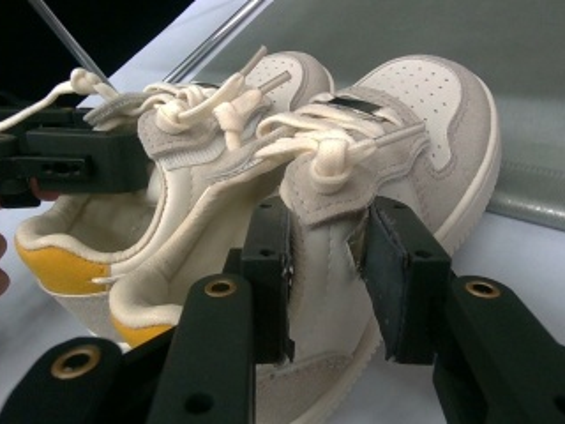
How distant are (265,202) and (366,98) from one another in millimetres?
63

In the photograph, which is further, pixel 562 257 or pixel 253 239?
pixel 562 257

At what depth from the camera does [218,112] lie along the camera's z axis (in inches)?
5.12

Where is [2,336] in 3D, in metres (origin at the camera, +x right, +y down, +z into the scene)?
(-0.180, 0.080, 0.248)

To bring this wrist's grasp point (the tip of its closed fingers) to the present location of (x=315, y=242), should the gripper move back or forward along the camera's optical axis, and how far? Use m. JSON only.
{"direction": "back", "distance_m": 0.021}

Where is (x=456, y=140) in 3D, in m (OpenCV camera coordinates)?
(0.062, -0.026, 0.136)

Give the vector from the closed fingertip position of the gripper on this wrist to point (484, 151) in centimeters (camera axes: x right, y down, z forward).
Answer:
(6.3, -3.1, 2.7)

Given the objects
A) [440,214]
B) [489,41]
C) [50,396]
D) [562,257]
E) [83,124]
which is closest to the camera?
[50,396]

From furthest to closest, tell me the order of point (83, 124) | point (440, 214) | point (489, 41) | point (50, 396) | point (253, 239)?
point (489, 41), point (83, 124), point (440, 214), point (253, 239), point (50, 396)

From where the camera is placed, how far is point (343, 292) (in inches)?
3.81

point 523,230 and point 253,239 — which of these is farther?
point 523,230

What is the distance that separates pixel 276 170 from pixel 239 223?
22mm

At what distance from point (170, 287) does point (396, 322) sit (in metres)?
0.07

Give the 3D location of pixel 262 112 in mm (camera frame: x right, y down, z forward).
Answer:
(-8, -38, 147)

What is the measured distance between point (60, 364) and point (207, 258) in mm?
71

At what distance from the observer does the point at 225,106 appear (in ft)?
0.43

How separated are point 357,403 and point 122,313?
0.10m

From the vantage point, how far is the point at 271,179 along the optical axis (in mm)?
125

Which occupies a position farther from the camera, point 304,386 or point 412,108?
point 412,108

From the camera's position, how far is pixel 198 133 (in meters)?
0.13

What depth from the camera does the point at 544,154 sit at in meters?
0.17

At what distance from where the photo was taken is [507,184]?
0.564 ft

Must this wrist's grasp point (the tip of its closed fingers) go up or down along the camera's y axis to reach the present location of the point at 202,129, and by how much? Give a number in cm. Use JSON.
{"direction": "up", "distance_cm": 3.6}

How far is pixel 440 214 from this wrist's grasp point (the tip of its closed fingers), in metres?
0.05

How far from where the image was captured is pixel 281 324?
77 millimetres

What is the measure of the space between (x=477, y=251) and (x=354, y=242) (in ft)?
0.31

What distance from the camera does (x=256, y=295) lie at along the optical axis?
0.07 metres
